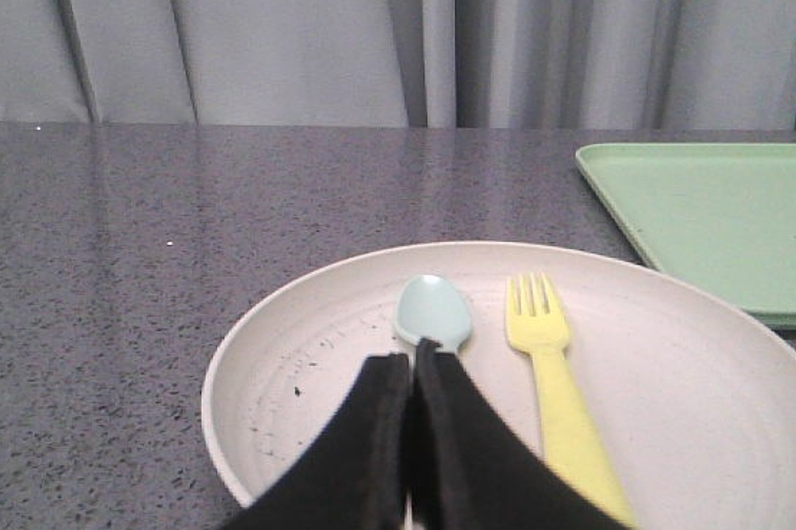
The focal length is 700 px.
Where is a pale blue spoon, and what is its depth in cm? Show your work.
Pixel: (432, 310)
Opposite edges: (397, 306), (471, 318)
Span in pixels = √((471 - 397)² + (318 - 306)²) = 75 px
True span ≈ 3.2 cm
Depth = focal length · true span / span in pixels = 700 · 3.2 / 75 = 29.9 cm
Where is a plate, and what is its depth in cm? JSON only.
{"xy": [697, 411], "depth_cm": 25.5}
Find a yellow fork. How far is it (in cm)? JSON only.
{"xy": [560, 406], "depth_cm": 24.5}
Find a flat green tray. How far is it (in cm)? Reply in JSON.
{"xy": [754, 225], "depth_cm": 42.1}
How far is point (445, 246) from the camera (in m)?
0.330
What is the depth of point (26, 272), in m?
0.364
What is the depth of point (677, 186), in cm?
49.0
